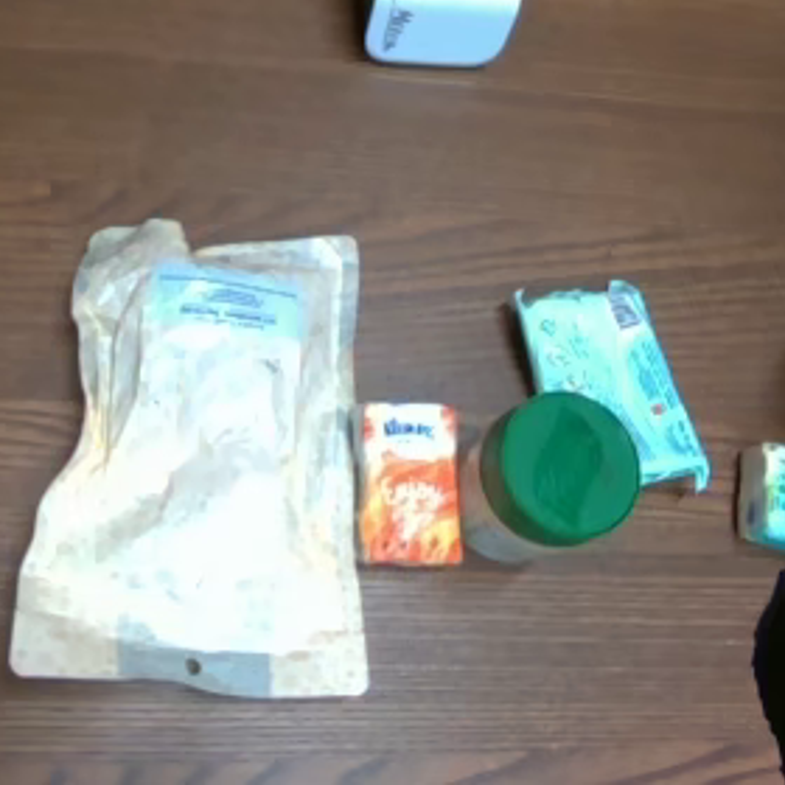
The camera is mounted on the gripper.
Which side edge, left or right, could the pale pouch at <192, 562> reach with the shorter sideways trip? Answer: left
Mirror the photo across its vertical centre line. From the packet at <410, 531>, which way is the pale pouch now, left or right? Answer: right
